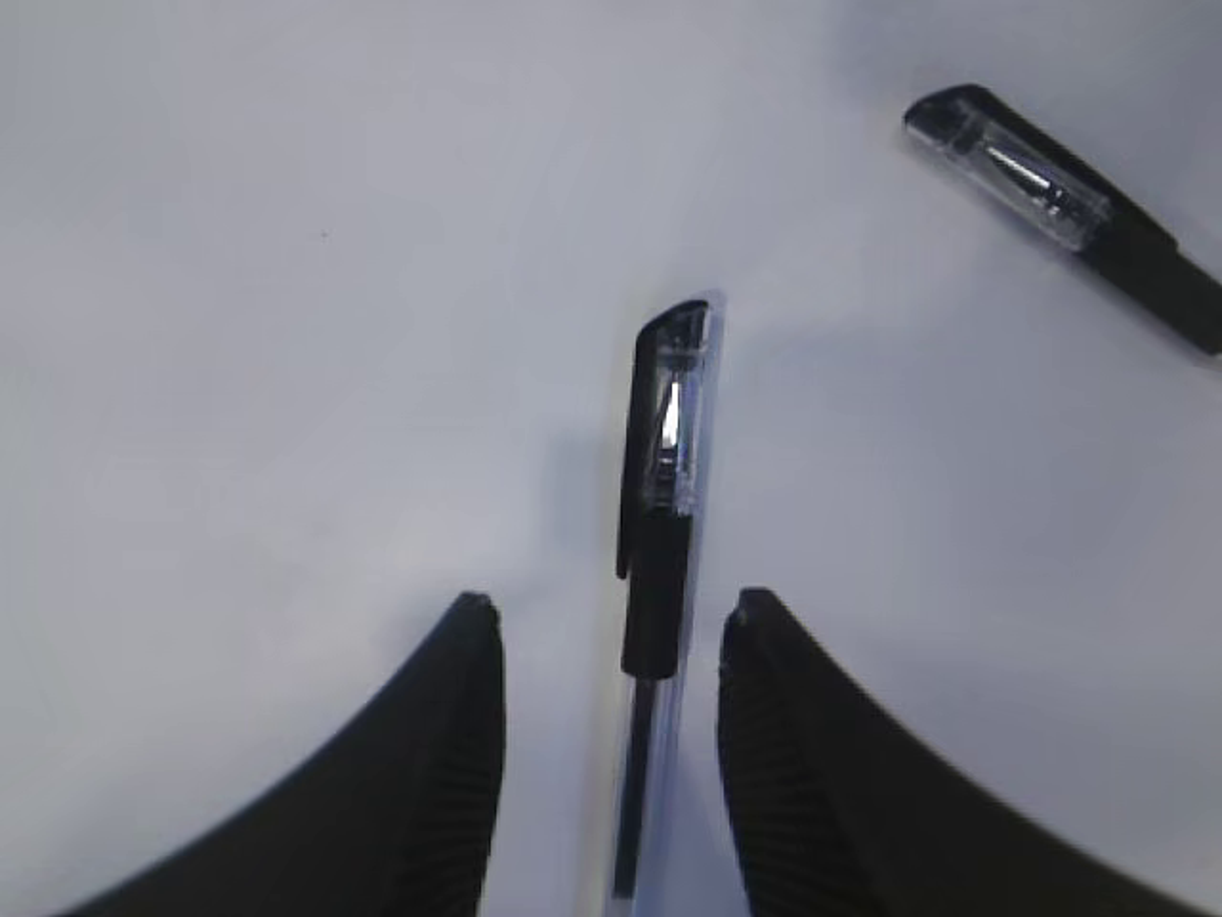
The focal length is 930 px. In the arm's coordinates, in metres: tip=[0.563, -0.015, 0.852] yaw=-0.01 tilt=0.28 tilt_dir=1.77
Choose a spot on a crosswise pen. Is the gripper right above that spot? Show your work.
Crosswise pen: pixel (661, 516)
Where the gripper would land: (616, 521)
Offset right in the picture ≈ 0.008 m
Offset up in the picture ≈ 0.001 m
Picture right, in the arm's axes = (cos(yaw), sin(yaw)) = (cos(-0.01), sin(-0.01)) = (1.000, -0.010)
Picture up, in the arm's axes = (-sin(yaw), cos(yaw)) = (0.010, 1.000)
Move = offset right × picture right + offset up × picture up = 0.008 × (1.000, -0.010) + 0.001 × (0.010, 1.000) = (0.008, 0.001) m
Goal = tip + move = (0.563, -0.015) + (0.008, 0.001) = (0.571, -0.014) m
Distance to move = √(0.008² + 0.001²) = 0.008 m
Lined up (within 0.02 m)? 0.008 < 0.02, so yes
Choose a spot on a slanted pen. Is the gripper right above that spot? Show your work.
Slanted pen: pixel (1070, 193)
Where the gripper would land: (616, 521)
Offset right in the picture ≈ 0.077 m
Offset up in the picture ≈ 0.058 m
Picture right, in the arm's axes = (cos(yaw), sin(yaw)) = (cos(-0.01), sin(-0.01)) = (1.000, -0.010)
Picture up, in the arm's axes = (-sin(yaw), cos(yaw)) = (0.010, 1.000)
Move = offset right × picture right + offset up × picture up = 0.077 × (1.000, -0.010) + 0.058 × (0.010, 1.000) = (0.078, 0.057) m
Goal = tip + move = (0.563, -0.015) + (0.078, 0.057) = (0.641, 0.042) m
Distance to move = √(0.078² + 0.057²) = 0.097 m
Lined up (within 0.02 m)? 0.097 ≥ 0.02, so no
